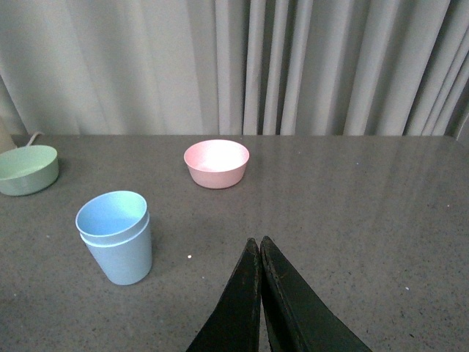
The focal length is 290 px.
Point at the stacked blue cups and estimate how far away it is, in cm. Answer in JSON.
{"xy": [116, 237], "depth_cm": 29.8}
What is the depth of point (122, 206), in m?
0.362
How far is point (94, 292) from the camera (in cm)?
34.5
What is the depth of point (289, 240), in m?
0.415
